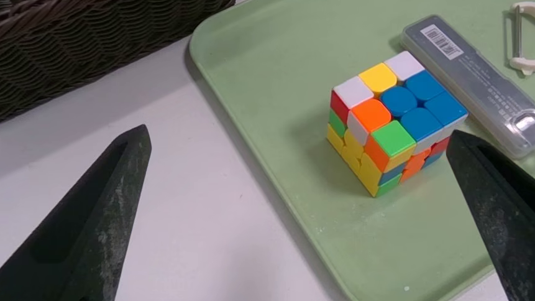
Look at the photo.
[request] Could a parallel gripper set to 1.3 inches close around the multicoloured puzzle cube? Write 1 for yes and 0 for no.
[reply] 0
